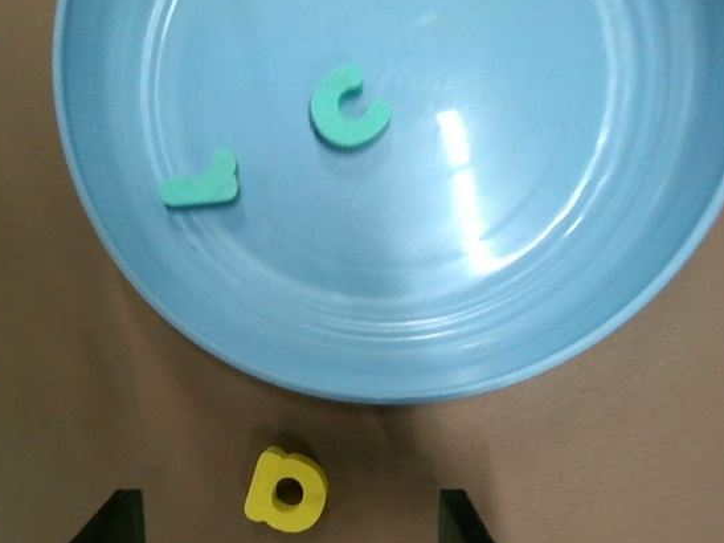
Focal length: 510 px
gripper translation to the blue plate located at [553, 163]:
Right 8.1 centimetres, up 10.7 centimetres, forward 0.3 centimetres.
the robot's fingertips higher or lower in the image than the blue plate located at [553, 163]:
Lower.
